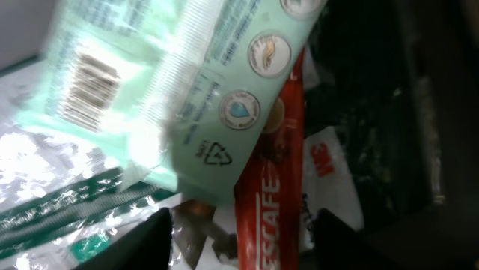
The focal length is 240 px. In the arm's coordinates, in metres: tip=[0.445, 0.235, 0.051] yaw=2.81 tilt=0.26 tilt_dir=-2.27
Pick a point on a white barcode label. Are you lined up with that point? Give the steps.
White barcode label: at (93, 85)
Going straight down, the gripper lands at: (238, 219)
Offset right in the picture: about -0.047 m
Offset up in the picture: about 0.051 m
Picture right, in the arm's axes = (cos(yaw), sin(yaw)) = (cos(2.81), sin(2.81)) = (-0.946, 0.326)
Picture up, in the arm's axes = (-sin(yaw), cos(yaw)) = (-0.326, -0.946)
Move = offset right * picture right + offset up * picture up = -0.047 * (-0.946, 0.326) + 0.051 * (-0.326, -0.946) = (0.028, -0.064) m
Goal = tip + move = (0.445, 0.235) + (0.028, -0.064) = (0.473, 0.171) m
Distance to move = sqrt(0.028^2 + (-0.064)^2) = 0.070 m
Lined up (within 0.02 m)? 0.070 >= 0.02, so no
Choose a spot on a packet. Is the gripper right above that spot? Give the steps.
Packet: at (268, 186)
Going straight down, the gripper lands at: (238, 219)
Offset right in the picture: about 0.011 m
Offset up in the picture: about 0.014 m
Picture right, in the arm's axes = (cos(yaw), sin(yaw)) = (cos(2.81), sin(2.81)) = (-0.946, 0.326)
Picture up, in the arm's axes = (-sin(yaw), cos(yaw)) = (-0.326, -0.946)
Move = offset right * picture right + offset up * picture up = 0.011 * (-0.946, 0.326) + 0.014 * (-0.326, -0.946) = (-0.015, -0.010) m
Goal = tip + move = (0.445, 0.235) + (-0.015, -0.010) = (0.430, 0.225) m
Distance to move = sqrt((-0.015)^2 + (-0.010)^2) = 0.018 m
Lined up (within 0.02 m)? 0.018 < 0.02, so yes
